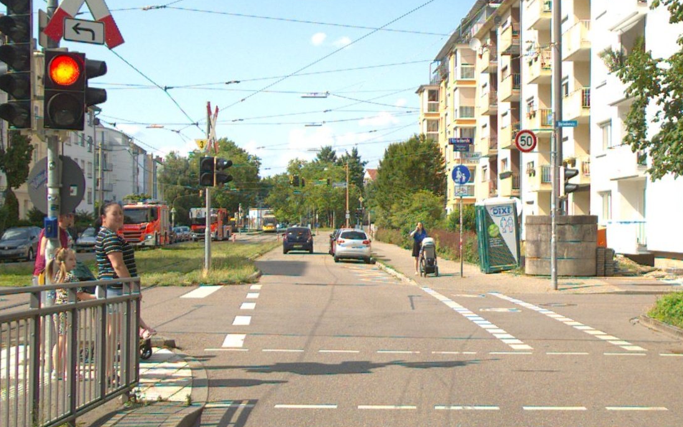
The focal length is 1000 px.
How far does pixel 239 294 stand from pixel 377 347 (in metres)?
10.4

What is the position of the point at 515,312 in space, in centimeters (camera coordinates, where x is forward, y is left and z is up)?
(1809, -316, -172)

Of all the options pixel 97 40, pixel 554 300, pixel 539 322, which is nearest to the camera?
pixel 97 40

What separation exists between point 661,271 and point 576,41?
14377mm

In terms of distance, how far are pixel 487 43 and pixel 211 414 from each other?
209ft

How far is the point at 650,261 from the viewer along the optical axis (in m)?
36.0

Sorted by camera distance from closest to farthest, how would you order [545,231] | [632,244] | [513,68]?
[545,231] → [632,244] → [513,68]

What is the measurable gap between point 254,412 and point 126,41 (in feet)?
14.6

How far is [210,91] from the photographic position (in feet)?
87.9

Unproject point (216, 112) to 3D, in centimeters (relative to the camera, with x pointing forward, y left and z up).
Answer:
(2734, 335, 259)

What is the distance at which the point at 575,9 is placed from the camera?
46301mm

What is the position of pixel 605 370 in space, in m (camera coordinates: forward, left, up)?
(10.50, -2.80, -1.59)

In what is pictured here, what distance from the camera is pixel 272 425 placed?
300 inches

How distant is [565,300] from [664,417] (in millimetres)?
14042

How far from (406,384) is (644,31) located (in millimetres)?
28823

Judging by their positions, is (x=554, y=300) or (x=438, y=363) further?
(x=554, y=300)

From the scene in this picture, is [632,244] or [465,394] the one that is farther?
[632,244]

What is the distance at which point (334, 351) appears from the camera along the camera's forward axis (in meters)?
12.2

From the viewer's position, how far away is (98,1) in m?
10.4

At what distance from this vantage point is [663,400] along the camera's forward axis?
27.9ft

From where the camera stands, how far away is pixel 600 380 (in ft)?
31.7

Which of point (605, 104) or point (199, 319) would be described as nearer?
point (199, 319)

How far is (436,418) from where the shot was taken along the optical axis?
311 inches
